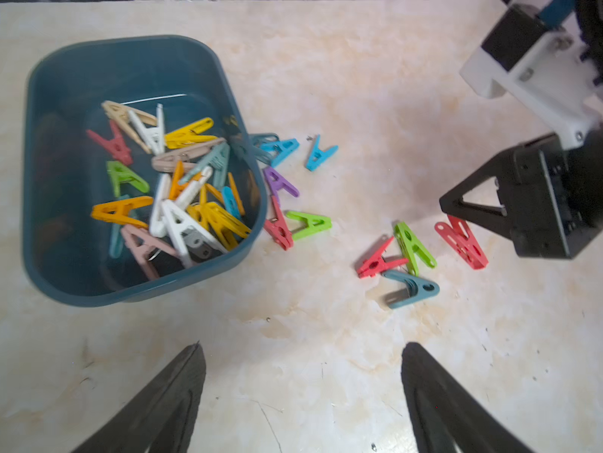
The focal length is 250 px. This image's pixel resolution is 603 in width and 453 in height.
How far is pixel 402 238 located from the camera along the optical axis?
0.27m

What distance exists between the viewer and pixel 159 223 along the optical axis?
213 mm

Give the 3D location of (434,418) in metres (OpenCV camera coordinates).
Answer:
(0.040, 0.054, 0.079)

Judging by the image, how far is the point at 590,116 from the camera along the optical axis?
0.496ft

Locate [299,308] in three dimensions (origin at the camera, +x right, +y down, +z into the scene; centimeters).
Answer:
(-0.2, 7.1, 23.7)

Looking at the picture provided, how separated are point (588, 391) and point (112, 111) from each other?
0.55 m

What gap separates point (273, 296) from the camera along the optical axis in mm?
238

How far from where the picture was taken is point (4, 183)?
237 mm

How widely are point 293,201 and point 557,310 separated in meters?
0.31

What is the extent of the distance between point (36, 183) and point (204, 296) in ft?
0.48

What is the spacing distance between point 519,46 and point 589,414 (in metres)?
0.31

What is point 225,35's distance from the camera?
0.37 m

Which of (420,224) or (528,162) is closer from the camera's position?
(528,162)

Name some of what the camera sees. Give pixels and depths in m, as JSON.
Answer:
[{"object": "table", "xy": [365, 78], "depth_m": 0.384}, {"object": "grey-blue clothespin", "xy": [410, 290], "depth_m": 0.256}, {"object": "green clothespin", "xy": [414, 247], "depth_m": 0.277}, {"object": "box", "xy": [122, 44], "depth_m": 0.250}, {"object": "red clothespin", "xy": [461, 242], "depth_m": 0.278}]

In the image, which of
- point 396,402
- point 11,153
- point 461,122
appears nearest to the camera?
point 396,402

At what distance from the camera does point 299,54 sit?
38.2 centimetres

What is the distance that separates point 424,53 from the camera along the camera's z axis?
43.9 cm

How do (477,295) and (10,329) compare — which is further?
(477,295)
